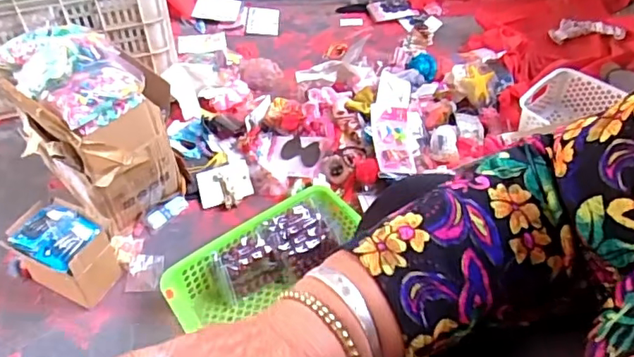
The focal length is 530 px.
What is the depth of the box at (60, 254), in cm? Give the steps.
Edges: (22, 215), (110, 289)
True size ≈ 18.9 cm
Size in pixels = √((110 - 22)² + (289 - 215)²) = 115 px
Distance = focal length × true size / size in pixels = 530 × 18.9 / 115 = 87.1 cm
